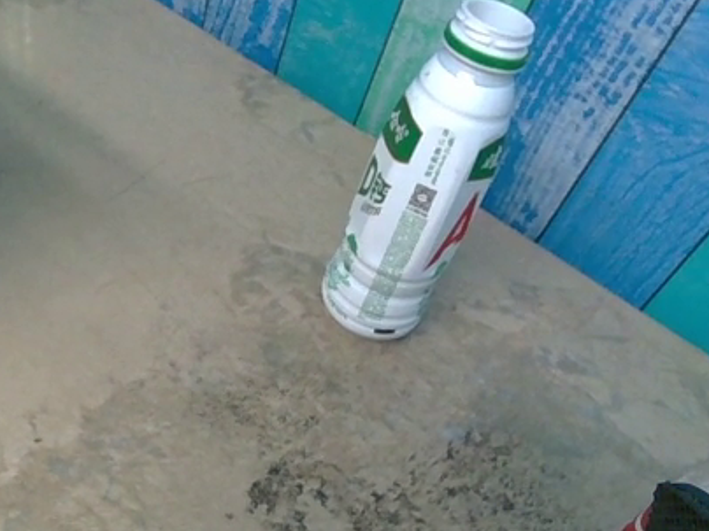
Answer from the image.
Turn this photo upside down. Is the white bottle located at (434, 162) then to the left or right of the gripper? Left
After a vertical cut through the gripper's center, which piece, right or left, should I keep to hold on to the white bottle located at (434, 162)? Right
